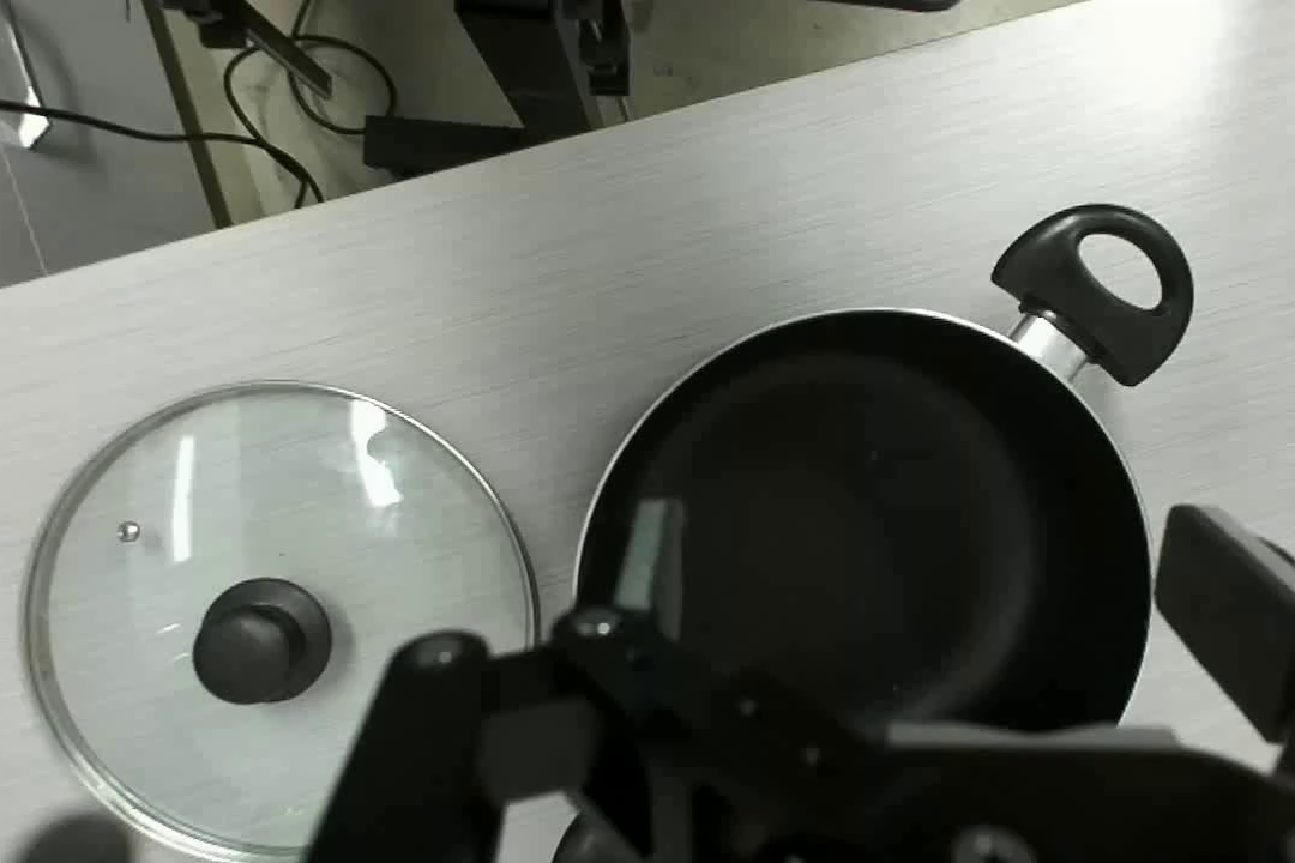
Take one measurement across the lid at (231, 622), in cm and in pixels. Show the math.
Real size ≈ 24.8 cm
Edges: (74, 765), (437, 437)
Size in pixels = sqrt((437 - 74)^2 + (765 - 437)^2) = 489 px
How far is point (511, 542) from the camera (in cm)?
45.7
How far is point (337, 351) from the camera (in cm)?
44.4
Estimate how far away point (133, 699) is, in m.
0.450
